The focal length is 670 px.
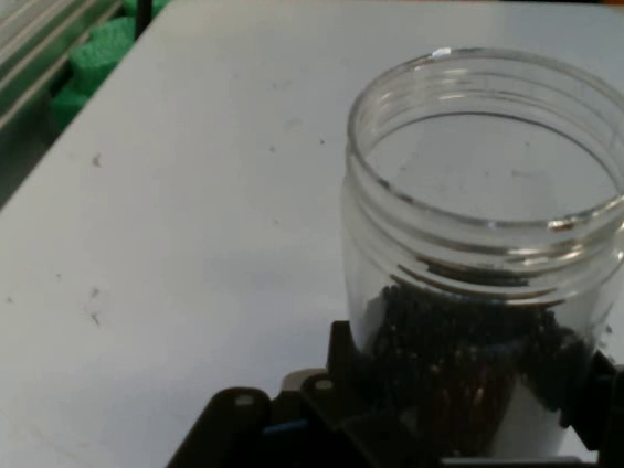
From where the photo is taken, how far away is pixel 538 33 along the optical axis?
1.996 ft

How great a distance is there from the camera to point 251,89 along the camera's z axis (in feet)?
1.825

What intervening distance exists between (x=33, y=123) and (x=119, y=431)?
498mm

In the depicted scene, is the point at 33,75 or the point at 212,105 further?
the point at 33,75

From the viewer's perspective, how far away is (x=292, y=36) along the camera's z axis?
0.629 m

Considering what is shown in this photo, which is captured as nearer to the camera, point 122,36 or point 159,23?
point 159,23

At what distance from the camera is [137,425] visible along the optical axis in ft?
1.033

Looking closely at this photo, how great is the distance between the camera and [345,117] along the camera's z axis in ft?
1.692

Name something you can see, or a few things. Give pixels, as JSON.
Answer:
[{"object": "jar", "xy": [493, 251]}]

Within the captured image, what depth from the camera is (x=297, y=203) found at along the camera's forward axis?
437mm

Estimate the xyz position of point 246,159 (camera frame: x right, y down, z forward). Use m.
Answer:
(-0.047, -0.054, 0.480)

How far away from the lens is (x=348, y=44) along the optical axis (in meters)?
0.611

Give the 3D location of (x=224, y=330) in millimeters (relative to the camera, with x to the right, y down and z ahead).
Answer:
(-46, 52, 356)

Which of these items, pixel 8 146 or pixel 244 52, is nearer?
pixel 244 52

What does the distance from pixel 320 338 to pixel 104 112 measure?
29.7 cm

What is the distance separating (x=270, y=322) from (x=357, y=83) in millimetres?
270

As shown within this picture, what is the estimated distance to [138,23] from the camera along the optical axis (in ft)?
2.313
